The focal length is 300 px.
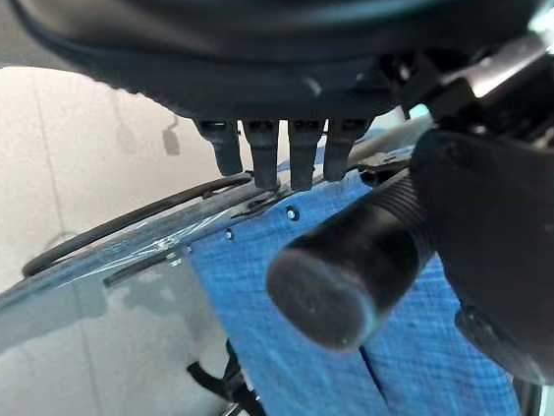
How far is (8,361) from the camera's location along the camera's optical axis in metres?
0.454

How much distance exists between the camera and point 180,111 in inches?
2.95

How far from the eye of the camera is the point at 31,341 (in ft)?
1.569

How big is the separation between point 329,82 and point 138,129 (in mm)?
740

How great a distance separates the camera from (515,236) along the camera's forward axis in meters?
0.053

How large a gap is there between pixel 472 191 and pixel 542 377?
4.7 centimetres

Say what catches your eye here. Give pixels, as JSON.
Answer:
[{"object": "push handle", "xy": [352, 266]}]

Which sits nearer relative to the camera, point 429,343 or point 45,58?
point 45,58

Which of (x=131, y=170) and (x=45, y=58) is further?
(x=131, y=170)

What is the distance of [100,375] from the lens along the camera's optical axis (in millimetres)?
524

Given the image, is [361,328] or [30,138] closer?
[361,328]

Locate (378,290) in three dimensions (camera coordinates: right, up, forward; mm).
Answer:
(25, -20, 71)

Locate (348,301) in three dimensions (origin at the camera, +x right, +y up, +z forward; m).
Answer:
(0.018, -0.023, 0.071)

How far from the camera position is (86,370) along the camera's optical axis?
1.687ft

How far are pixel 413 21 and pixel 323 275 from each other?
0.054 meters

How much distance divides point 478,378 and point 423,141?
0.748 feet

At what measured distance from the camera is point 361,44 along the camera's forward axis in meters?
0.051

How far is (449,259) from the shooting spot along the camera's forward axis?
0.228ft
